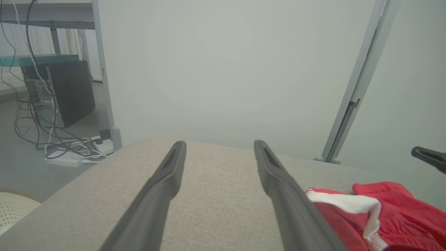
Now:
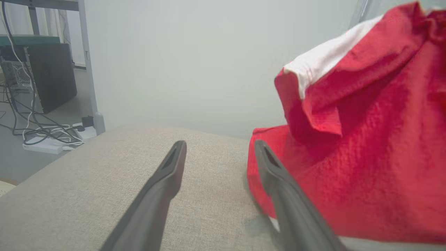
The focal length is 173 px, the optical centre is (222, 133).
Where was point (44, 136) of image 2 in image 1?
[64, 149]
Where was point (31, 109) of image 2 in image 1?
[52, 124]
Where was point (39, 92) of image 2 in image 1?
[60, 108]
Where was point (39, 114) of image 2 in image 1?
[60, 129]
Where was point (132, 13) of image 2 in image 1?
[145, 29]
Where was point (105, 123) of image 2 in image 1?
[121, 138]
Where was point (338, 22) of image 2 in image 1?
[355, 25]
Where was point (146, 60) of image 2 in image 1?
[160, 74]
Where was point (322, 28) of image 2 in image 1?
[338, 32]
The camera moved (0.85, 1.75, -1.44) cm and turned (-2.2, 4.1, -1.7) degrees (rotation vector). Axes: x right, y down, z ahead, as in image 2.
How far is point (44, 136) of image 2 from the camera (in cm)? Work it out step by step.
In image 1: (64, 149)
Lens distortion: too large to triangulate
Depth: about 93.7 cm
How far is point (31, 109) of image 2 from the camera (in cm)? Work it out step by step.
In image 1: (52, 124)
Lens distortion: too large to triangulate
Depth: about 111.8 cm
